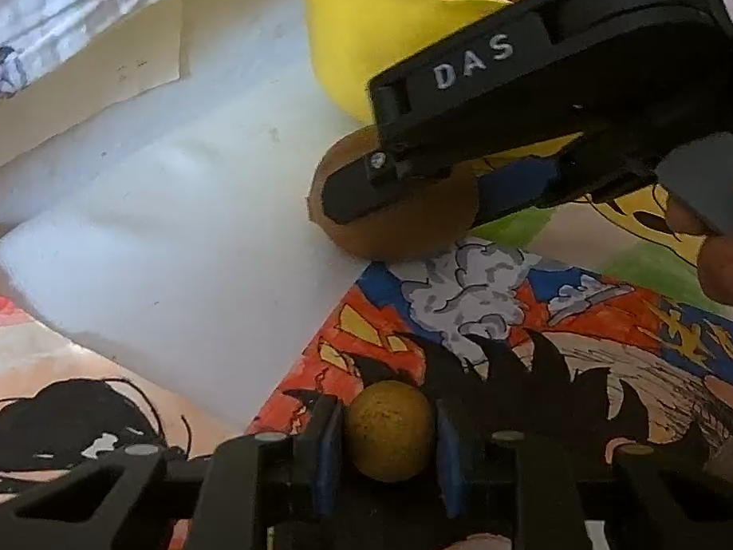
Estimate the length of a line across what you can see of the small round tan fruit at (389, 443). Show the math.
Real span ≈ 2.5 cm
Endpoints: (389, 381), (389, 482)
Span in pixels = 482 − 381 = 101 px
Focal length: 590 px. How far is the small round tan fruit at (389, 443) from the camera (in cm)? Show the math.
Depth = focal length × real span ÷ span in pixels = 590 × 2.5 ÷ 101 = 14.6 cm
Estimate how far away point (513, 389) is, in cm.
19.0
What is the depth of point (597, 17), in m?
0.105
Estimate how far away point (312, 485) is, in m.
0.097
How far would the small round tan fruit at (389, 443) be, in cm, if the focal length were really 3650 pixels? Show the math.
Depth = focal length × real span ÷ span in pixels = 3650 × 2.5 ÷ 101 = 90.3 cm
